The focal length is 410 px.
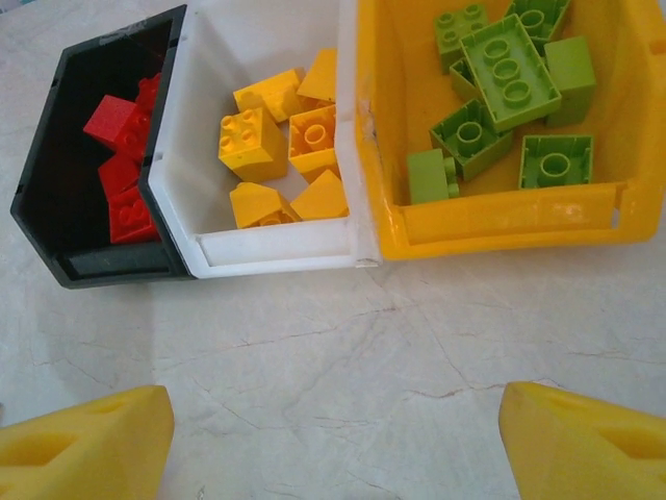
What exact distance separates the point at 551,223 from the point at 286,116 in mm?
185

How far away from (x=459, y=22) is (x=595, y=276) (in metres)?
0.17

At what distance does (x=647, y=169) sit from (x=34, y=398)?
414mm

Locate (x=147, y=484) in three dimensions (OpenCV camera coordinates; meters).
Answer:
(-0.037, 0.047, 0.082)

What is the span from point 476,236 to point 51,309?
0.34 meters

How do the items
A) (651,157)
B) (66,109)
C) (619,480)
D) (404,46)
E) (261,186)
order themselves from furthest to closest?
(66,109)
(404,46)
(261,186)
(651,157)
(619,480)

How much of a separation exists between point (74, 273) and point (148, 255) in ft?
0.24

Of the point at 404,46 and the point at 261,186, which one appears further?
the point at 404,46

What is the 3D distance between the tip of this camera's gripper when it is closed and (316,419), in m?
0.15

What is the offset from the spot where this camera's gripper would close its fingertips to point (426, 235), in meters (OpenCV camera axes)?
(0.046, -0.043, 0.107)

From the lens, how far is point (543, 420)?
7.6cm

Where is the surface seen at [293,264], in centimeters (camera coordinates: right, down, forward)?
(-1.9, 0.7, 22.5)

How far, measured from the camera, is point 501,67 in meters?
0.22

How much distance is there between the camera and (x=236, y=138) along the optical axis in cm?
26.4

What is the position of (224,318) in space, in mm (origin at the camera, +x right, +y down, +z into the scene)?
(-70, 45, 274)

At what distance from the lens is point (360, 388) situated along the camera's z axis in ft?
0.74

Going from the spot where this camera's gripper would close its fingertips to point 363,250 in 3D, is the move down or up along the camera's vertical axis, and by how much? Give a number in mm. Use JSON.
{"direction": "up", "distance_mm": 36}

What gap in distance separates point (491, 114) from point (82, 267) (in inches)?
11.00

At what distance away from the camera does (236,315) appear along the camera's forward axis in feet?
0.89

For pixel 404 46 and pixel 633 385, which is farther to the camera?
pixel 404 46

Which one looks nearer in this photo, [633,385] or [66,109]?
[633,385]

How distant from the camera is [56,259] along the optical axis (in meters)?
0.28

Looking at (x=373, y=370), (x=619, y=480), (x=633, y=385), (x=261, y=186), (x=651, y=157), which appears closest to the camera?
(x=619, y=480)

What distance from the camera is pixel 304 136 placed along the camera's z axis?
0.25 meters

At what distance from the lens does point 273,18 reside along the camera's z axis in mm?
269

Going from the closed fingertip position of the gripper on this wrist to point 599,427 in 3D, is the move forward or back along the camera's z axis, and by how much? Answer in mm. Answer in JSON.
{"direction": "back", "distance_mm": 24}

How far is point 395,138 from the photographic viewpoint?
22.1 cm
